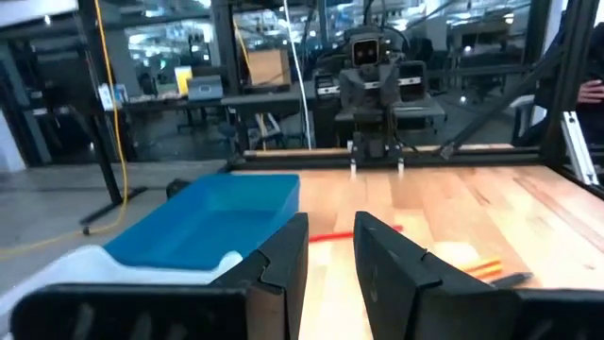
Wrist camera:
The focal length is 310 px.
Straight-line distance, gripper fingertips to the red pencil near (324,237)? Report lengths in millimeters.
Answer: 346
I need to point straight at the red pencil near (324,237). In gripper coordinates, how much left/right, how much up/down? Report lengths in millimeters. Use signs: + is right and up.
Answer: (17, -186)
